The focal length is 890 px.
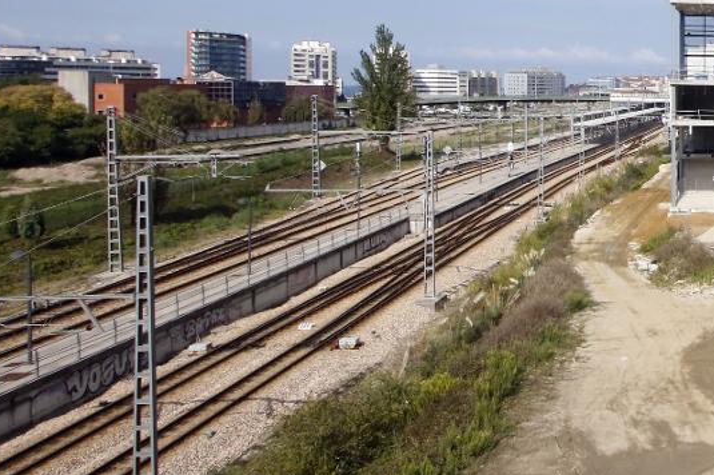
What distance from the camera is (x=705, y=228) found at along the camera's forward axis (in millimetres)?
32015

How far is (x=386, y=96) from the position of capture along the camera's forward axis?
206ft

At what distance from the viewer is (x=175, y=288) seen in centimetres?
2589

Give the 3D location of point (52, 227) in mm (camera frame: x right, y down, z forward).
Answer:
(-13199, -436, 38611)

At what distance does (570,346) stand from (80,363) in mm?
9926

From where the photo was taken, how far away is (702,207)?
36.2m

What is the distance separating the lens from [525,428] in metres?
14.1

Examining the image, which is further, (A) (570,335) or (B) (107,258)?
(B) (107,258)

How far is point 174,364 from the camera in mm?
20037

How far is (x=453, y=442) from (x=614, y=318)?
909 cm

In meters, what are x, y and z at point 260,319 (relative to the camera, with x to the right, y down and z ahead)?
(-2.62, 2.23, 24.26)

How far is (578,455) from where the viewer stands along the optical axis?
13022mm

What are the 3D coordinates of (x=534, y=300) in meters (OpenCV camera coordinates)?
(4.19, 1.49, 20.98)

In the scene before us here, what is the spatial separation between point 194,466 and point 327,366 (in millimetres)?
5927

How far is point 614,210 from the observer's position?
37.5 metres

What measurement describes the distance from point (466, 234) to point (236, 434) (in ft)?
75.3

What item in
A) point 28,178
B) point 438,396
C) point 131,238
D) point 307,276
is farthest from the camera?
point 28,178

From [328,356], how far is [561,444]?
8081 mm

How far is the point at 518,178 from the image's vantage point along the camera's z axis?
5347 cm

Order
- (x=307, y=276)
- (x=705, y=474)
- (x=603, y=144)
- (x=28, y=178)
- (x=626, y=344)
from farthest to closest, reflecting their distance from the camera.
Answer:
(x=603, y=144) → (x=28, y=178) → (x=307, y=276) → (x=626, y=344) → (x=705, y=474)

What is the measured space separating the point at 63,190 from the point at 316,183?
62.5 ft

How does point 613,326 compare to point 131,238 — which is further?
point 131,238

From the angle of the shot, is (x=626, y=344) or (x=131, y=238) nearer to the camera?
(x=626, y=344)
